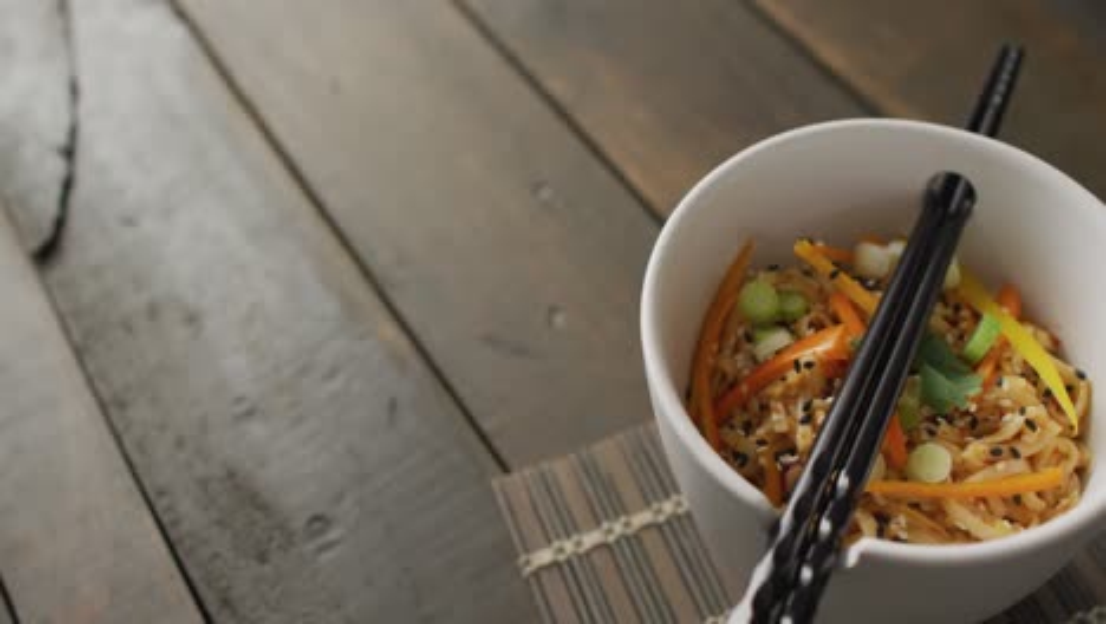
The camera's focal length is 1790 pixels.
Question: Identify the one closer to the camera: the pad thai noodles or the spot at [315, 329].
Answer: the pad thai noodles

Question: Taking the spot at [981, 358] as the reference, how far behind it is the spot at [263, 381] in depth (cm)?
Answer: approximately 10.8 cm

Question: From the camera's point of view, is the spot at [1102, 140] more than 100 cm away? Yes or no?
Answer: no

